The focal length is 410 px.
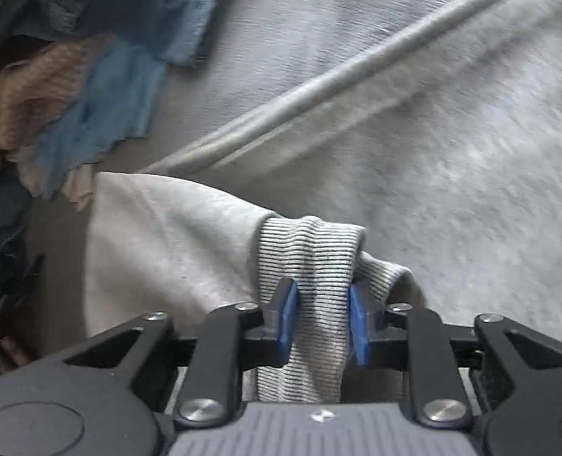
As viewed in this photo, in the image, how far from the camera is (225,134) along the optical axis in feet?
0.878

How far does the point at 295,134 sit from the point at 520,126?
0.122m

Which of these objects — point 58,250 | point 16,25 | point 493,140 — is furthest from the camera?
point 58,250

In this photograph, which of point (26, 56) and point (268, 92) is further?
point (26, 56)

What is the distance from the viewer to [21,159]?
463mm

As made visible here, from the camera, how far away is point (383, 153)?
0.621 feet

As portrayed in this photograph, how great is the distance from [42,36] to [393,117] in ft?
1.165

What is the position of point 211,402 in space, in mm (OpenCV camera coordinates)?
(-12, 30, 65)

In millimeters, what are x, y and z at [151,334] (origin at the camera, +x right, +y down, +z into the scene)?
(-29, 24, 87)

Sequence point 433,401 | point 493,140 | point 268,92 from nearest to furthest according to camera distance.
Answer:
point 433,401
point 493,140
point 268,92

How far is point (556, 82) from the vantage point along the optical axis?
13.5cm

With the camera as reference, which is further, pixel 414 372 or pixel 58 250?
pixel 58 250

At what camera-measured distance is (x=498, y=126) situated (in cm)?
15.3

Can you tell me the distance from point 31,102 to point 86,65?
3.67 inches

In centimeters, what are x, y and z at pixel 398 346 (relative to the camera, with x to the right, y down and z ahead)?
(2.6, 2.7, 8.9)

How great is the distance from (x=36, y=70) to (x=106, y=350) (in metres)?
0.413

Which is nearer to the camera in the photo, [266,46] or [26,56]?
[266,46]

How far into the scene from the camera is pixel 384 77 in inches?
7.52

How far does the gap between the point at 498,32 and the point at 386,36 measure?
0.060m

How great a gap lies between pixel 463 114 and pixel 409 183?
40mm

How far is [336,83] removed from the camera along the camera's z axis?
0.211m

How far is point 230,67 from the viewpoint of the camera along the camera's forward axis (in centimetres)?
27.2

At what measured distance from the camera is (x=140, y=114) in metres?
0.347
